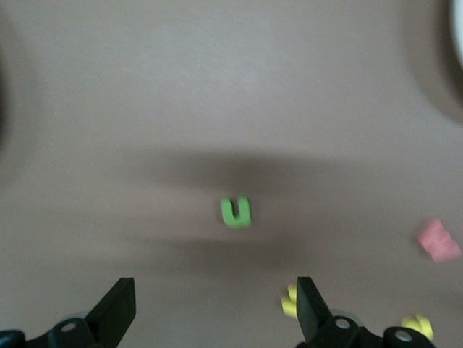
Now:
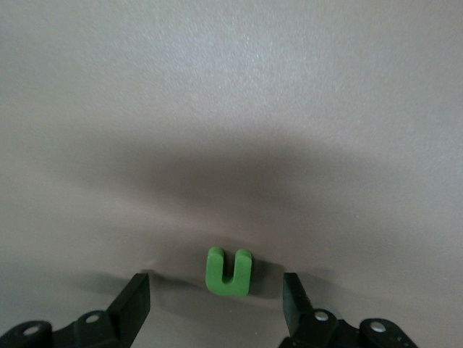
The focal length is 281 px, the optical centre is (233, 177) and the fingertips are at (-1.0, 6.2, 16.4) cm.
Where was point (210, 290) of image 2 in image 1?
[227, 223]
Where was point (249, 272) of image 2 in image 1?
[249, 209]
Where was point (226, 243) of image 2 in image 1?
[231, 194]
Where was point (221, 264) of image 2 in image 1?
[230, 208]
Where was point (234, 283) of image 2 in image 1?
[241, 219]
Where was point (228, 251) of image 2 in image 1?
[233, 199]
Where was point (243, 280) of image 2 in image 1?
[246, 215]
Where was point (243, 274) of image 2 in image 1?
[245, 212]
